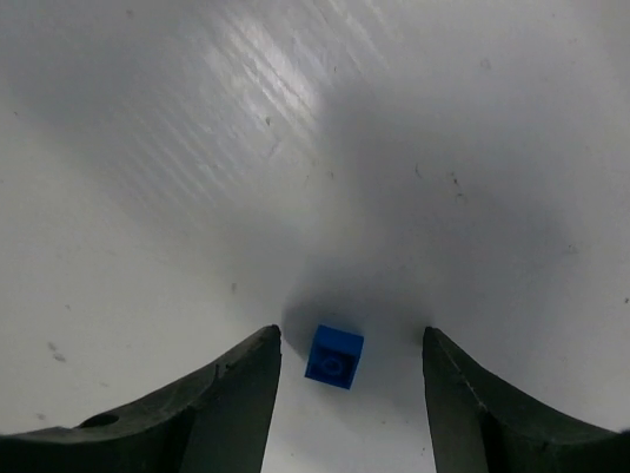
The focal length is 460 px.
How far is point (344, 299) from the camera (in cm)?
14.7
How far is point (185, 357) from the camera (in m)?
0.167
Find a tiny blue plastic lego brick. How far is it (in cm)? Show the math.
Position in the image: (337, 348)
Edge pixels: (327, 382), (341, 331)
Apparent span = √((341 - 327)² + (382 - 331)²) = 53 px
Physical span ≈ 1.8 cm
Distance = focal length × physical span / apparent span = 460 × 1.8 / 53 = 15.6 cm
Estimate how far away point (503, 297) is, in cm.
13.9
